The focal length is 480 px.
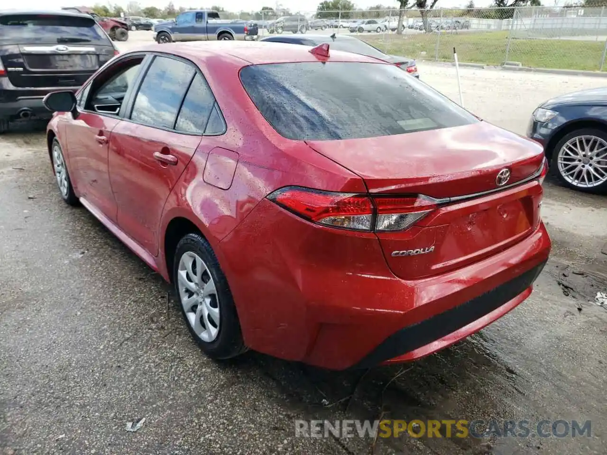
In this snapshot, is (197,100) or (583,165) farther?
(583,165)

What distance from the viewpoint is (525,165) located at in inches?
88.7

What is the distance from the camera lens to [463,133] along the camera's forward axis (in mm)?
2447

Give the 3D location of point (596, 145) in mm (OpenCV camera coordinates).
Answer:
(3251, -907, 5355)

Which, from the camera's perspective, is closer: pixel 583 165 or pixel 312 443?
pixel 312 443

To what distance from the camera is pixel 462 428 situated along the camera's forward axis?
224cm

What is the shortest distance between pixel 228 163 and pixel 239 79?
0.53m

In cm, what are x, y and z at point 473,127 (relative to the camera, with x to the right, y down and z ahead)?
(92, -54, 259)

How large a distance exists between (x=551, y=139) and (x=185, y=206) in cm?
485

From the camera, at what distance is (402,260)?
1938 millimetres

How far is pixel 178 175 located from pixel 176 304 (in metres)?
1.05

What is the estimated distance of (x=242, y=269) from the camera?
2184 millimetres

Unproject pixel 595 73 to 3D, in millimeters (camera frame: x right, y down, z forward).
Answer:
(10005, -5291, 16562)

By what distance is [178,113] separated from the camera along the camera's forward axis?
2795 mm

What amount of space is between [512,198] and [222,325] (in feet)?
4.99

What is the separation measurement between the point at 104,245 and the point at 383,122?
2742mm

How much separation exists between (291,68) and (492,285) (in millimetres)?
1566

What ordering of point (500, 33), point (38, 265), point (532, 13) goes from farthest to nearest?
point (500, 33) > point (532, 13) > point (38, 265)

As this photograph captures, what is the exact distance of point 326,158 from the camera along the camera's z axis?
6.54 ft

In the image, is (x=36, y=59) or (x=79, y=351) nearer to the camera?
(x=79, y=351)

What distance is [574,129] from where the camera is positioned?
219 inches

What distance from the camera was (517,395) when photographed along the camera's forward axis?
2.46 metres

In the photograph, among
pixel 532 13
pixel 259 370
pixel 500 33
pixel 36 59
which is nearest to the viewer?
pixel 259 370
